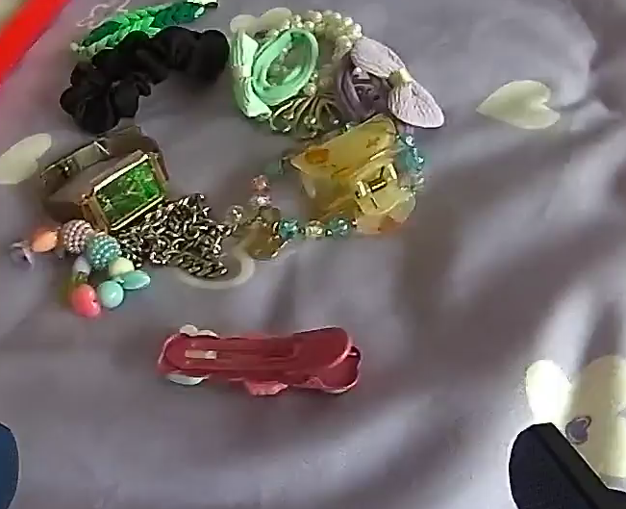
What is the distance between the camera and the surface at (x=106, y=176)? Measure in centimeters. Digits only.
22.3

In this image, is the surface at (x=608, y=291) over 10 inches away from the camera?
no

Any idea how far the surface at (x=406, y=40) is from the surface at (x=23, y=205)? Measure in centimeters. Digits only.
20.0

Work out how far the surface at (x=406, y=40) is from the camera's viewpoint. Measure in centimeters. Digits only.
27.7

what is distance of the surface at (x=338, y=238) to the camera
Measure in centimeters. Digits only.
21.1

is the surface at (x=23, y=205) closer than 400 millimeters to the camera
yes

